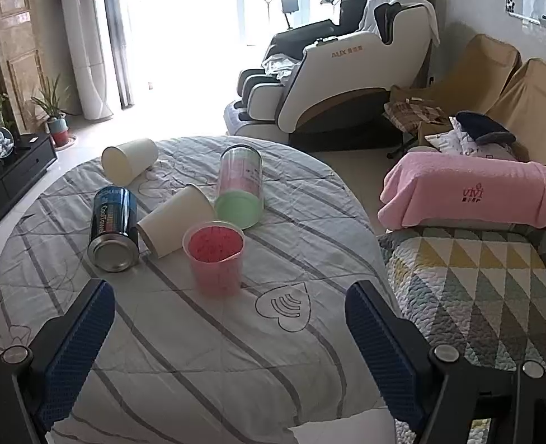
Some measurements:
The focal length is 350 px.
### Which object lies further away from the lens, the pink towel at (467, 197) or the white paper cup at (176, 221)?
the pink towel

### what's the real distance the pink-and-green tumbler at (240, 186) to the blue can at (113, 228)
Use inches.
6.7 in

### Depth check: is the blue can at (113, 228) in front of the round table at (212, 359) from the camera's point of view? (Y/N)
N

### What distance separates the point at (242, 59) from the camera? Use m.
2.831 m

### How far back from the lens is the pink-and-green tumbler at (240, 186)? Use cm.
44.5 cm

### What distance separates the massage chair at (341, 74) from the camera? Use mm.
1762 mm

